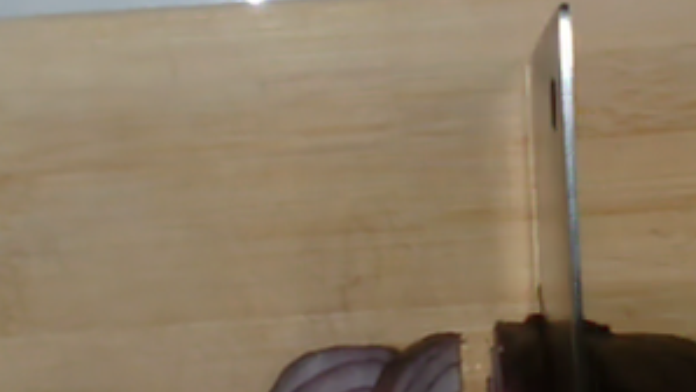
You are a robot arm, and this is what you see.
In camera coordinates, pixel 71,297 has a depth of 10 inches.
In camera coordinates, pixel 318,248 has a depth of 10 inches.
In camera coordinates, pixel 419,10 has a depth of 10 inches.
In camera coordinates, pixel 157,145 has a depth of 10 inches.
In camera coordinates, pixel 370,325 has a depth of 10 inches.
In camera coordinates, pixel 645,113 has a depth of 10 inches.
